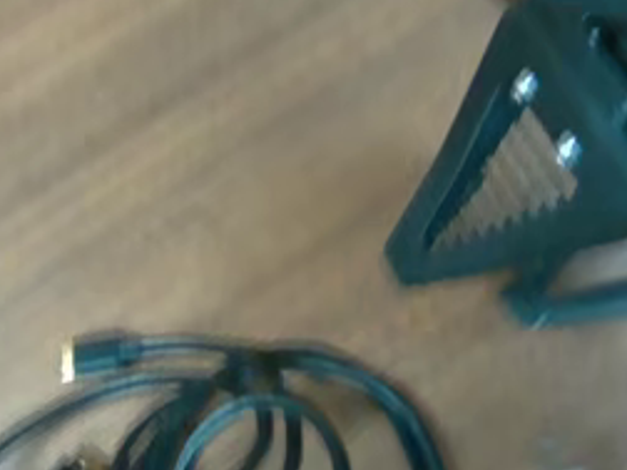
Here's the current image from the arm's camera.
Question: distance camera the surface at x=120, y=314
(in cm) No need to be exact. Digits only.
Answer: 33

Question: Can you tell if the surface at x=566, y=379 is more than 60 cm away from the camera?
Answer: No.

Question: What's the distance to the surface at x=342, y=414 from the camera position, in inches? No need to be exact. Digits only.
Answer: 12

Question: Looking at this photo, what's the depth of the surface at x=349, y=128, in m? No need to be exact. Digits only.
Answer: 0.36

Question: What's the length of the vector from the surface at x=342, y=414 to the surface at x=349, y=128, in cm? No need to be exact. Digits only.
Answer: 13

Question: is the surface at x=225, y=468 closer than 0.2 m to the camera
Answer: No.

